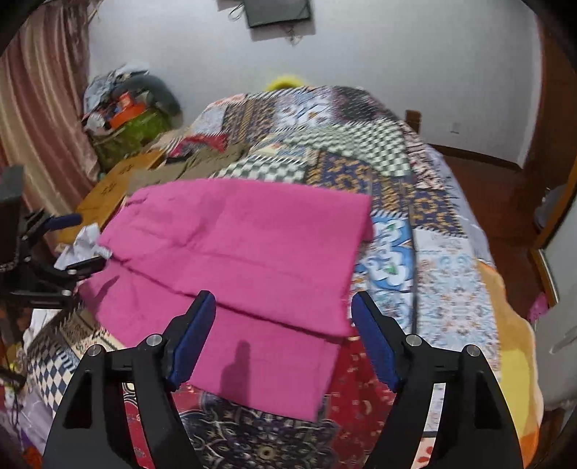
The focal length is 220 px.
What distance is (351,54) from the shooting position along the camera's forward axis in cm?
104.1

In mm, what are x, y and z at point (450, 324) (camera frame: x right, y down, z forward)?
(172, 93, 177)

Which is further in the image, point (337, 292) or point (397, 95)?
point (397, 95)

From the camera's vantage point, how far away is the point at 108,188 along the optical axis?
66.2 centimetres

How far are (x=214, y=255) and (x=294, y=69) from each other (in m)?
1.472

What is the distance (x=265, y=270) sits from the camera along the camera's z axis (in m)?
0.213

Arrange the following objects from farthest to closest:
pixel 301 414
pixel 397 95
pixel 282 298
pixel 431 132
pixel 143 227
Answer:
pixel 431 132
pixel 397 95
pixel 143 227
pixel 282 298
pixel 301 414

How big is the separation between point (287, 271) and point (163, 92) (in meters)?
1.776

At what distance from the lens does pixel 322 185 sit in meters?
0.353

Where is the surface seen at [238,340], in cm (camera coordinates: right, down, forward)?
(-3.8, 8.1, 15.6)

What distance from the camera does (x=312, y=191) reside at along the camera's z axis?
0.262 meters

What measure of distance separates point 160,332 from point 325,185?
1.006 feet

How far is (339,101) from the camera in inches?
22.75

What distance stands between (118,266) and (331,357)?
0.241 meters

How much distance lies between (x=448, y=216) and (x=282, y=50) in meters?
1.421

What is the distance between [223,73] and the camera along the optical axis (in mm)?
1238

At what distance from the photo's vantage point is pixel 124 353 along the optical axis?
0.059 m

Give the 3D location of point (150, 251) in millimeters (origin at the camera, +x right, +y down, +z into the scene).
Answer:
(-152, 18, 214)

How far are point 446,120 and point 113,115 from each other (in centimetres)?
251.0

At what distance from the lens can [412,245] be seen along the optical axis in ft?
0.876

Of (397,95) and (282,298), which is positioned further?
(397,95)

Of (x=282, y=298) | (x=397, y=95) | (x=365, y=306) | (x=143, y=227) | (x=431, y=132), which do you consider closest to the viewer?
(x=365, y=306)

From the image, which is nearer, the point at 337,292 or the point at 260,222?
the point at 337,292
